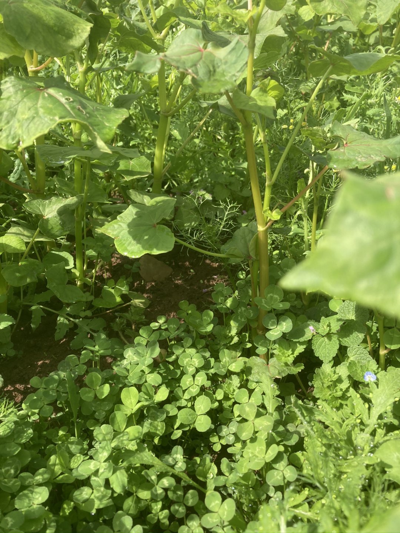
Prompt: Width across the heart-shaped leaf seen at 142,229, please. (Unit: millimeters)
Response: Approx. 67 millimeters

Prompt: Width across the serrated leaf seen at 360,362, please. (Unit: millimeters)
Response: Approx. 26 millimeters

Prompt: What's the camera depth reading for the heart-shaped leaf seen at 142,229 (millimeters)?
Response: Approx. 679 millimeters

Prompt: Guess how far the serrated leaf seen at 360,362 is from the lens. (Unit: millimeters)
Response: Approx. 690 millimeters

